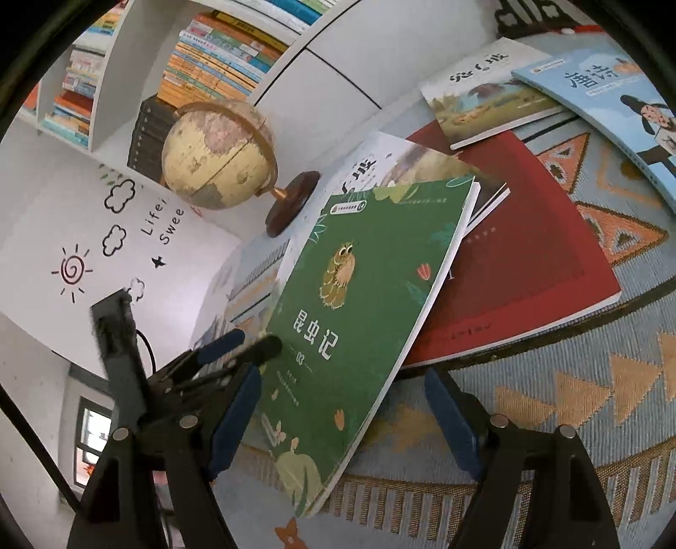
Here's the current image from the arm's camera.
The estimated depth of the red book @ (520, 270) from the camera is 10.0 cm.
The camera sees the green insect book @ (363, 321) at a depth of 14.9 cm.
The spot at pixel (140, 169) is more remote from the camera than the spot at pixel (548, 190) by 37.3 cm.
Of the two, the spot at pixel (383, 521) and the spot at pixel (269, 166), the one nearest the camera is the spot at pixel (383, 521).
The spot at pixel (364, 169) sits 24.9 cm from the camera.
